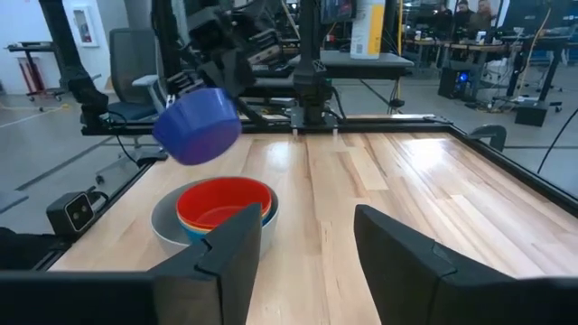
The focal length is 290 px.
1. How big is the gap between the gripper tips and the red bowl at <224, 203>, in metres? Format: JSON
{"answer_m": 0.327}
